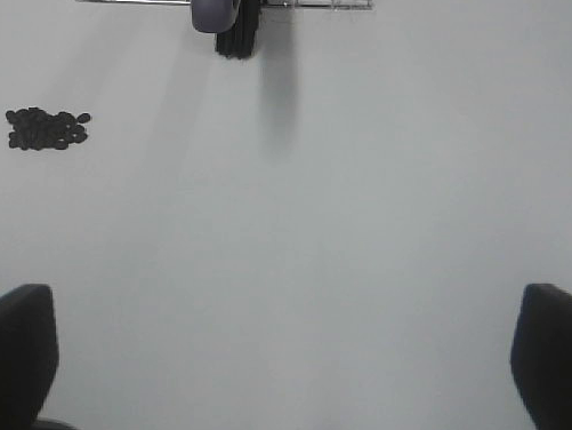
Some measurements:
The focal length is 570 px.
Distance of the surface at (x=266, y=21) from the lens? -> Roughly 55.3 centimetres
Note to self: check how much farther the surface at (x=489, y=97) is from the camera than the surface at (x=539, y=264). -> Roughly 9.4 centimetres
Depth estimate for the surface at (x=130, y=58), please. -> Roughly 51.8 centimetres
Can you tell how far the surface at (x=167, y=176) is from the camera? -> Roughly 43.8 centimetres
